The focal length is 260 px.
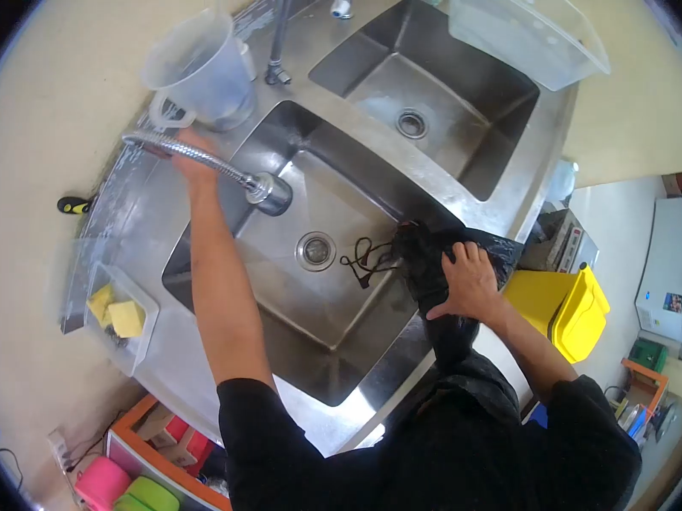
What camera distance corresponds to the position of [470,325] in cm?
43.3

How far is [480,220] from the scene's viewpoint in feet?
1.533

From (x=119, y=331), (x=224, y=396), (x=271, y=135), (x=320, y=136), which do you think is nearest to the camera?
(x=224, y=396)

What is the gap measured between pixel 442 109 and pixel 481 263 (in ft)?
2.200

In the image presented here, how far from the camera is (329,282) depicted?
782mm

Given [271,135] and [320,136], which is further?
[320,136]

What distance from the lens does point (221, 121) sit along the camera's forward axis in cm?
39.8

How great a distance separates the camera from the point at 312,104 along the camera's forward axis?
1.489ft

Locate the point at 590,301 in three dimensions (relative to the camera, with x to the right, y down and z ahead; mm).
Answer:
(1197, 219, 814)

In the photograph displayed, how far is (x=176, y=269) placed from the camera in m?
0.452

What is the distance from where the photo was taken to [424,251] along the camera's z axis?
1.546 ft

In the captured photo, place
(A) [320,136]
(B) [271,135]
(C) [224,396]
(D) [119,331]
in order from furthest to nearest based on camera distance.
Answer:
(A) [320,136] > (B) [271,135] > (D) [119,331] > (C) [224,396]

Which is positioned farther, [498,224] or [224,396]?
[498,224]

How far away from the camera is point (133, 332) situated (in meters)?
0.419

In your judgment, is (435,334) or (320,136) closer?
(435,334)

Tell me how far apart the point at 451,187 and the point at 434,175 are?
4.1cm

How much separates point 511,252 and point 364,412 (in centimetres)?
44.9

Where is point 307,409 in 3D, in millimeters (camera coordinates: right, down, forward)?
(-70, 311, 465)

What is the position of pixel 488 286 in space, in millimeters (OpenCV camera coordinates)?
(224, 47, 353)

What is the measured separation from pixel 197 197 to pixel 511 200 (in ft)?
1.889

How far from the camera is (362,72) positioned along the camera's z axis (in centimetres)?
73.6

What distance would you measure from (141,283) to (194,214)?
0.284 meters

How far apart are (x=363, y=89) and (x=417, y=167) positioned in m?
0.484
